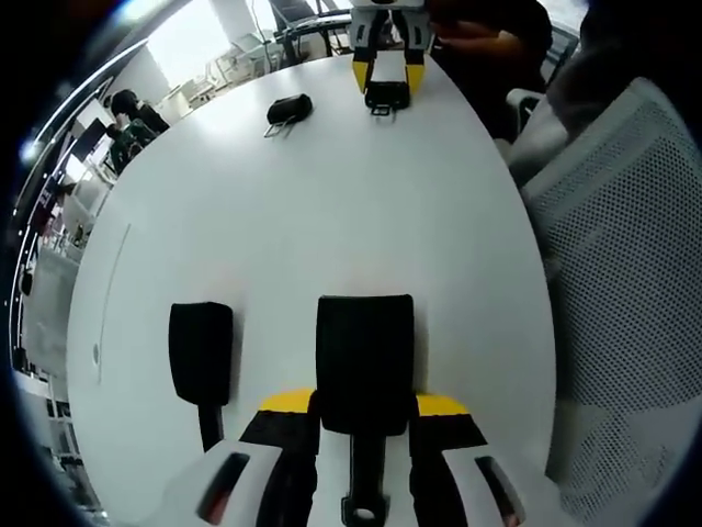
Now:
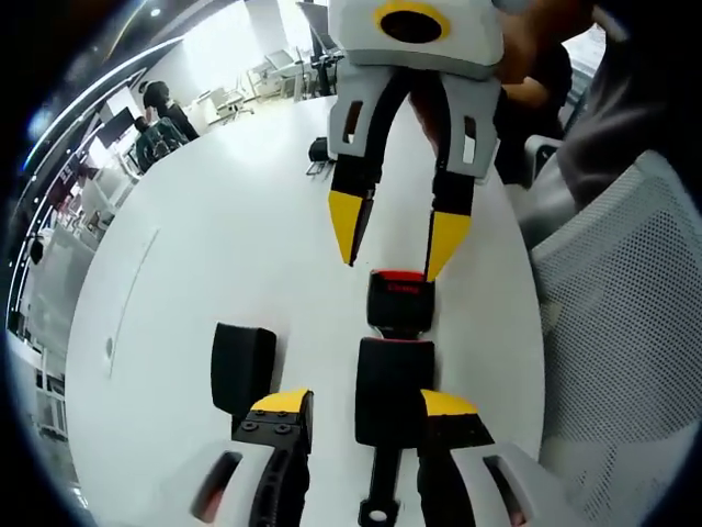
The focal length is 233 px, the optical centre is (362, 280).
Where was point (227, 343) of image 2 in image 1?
[181, 324]
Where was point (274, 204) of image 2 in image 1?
[234, 173]
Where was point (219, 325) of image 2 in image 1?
[174, 306]
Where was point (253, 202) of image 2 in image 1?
[215, 175]
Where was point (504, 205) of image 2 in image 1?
[487, 145]
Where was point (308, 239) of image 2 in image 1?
[266, 201]
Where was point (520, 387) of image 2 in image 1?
[526, 352]
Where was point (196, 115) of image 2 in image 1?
[168, 111]
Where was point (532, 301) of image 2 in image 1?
[532, 247]
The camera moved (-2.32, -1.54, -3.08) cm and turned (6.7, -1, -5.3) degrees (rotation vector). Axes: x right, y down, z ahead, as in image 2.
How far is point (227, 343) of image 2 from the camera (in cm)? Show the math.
Same point in image 1: (181, 324)
Lens distortion: too large to triangulate
Depth by eye ~ 15.7 cm
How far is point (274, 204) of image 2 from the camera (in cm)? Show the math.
Same point in image 1: (234, 173)
Lens distortion: too large to triangulate
Depth by eye ~ 26.4 cm
